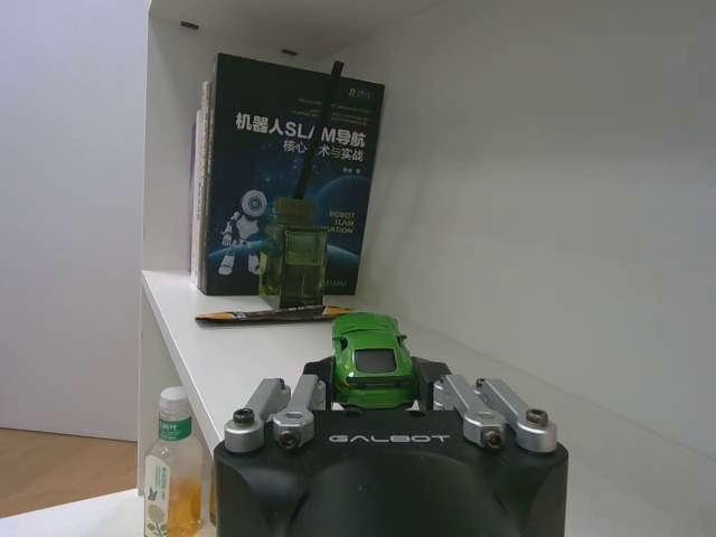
Q1. How far back from the lens is the spot at pixel (x=49, y=141)?
A1. Approximately 146.1 centimeters

Q2. From where the camera sits, does the tiny green toy car at (x=369, y=356) lie nearer than the green diffuser bottle at (x=293, y=261)? (Y/N)
A2. Y

Q3. Which is nearer to the camera, would you say: the spot at pixel (x=342, y=180) or the spot at pixel (x=303, y=327)?
A3. The spot at pixel (x=303, y=327)

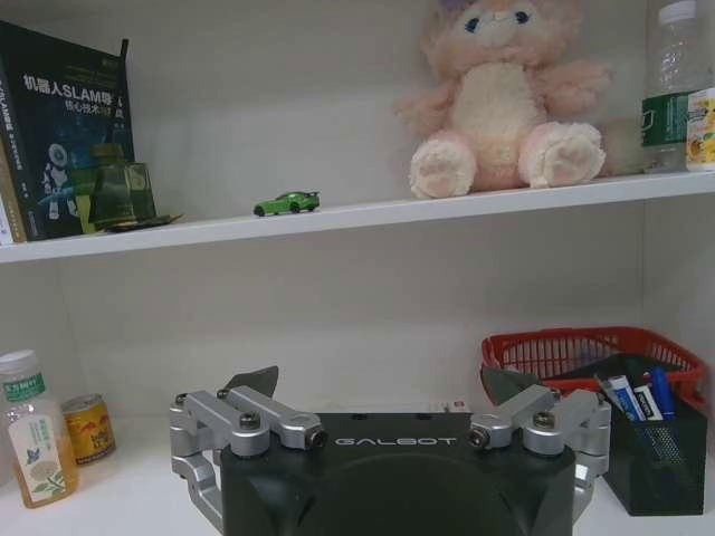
Q4. How far back from the lens is the spot at pixel (x=330, y=132)?
A4. Approximately 66.9 centimeters

Q5. From where the camera sits, does the pink plush bunny at (x=508, y=101) lie nearer than the orange can at (x=91, y=427)? (Y/N)
A5. Y

